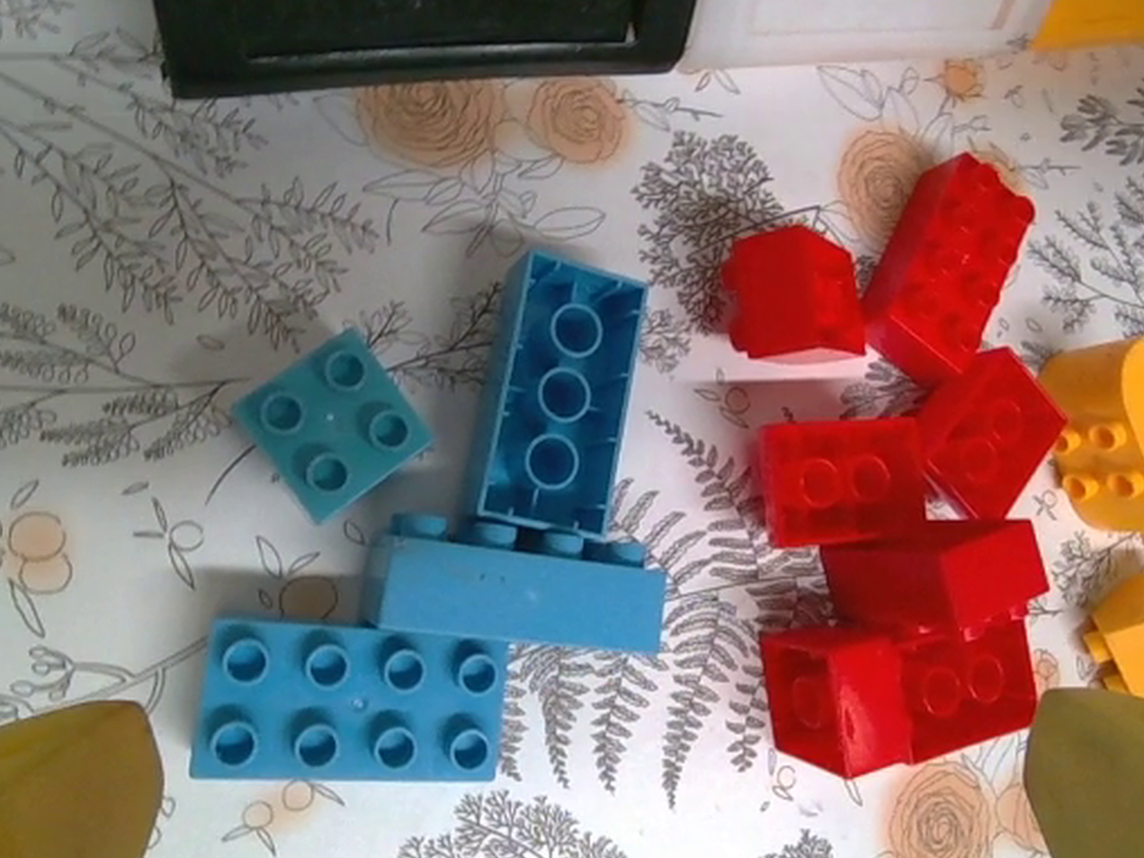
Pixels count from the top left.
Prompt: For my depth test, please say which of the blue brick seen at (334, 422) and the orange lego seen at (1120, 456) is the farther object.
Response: orange lego

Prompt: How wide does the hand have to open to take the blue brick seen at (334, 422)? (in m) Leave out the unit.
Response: 0.030

